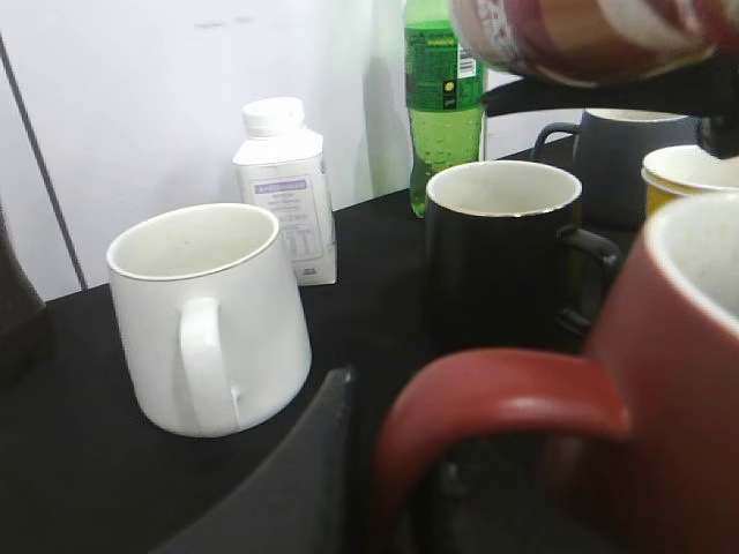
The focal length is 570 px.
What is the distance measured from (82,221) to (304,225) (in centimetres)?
15.9

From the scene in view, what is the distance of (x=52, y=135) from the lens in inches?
14.60

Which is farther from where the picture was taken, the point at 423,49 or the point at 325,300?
the point at 423,49

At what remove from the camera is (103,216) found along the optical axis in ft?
1.32

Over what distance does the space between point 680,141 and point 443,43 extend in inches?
7.22

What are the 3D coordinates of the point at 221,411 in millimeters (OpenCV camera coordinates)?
(-58, 60, 223)

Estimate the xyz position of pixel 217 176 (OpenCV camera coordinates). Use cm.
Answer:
(-11.7, -6.3, 43.9)

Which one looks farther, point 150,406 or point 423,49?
point 423,49

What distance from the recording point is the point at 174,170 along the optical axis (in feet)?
1.38

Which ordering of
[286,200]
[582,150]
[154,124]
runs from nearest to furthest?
1. [286,200]
2. [154,124]
3. [582,150]

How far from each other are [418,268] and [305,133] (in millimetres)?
119

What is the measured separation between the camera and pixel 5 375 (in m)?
0.31

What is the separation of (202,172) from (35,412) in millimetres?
205

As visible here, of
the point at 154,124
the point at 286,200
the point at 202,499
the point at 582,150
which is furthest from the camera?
the point at 582,150

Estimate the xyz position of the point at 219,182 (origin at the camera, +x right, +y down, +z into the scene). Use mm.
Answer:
(-116, -58, 441)

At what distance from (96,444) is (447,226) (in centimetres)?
19.7

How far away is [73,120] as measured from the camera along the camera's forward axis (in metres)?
0.37

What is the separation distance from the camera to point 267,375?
26.4 cm

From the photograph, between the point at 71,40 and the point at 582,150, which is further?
the point at 582,150

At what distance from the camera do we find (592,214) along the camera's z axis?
0.45 metres

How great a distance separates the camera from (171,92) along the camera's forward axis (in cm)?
40.2

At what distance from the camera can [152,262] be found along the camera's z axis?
289mm

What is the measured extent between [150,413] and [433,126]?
0.28 meters
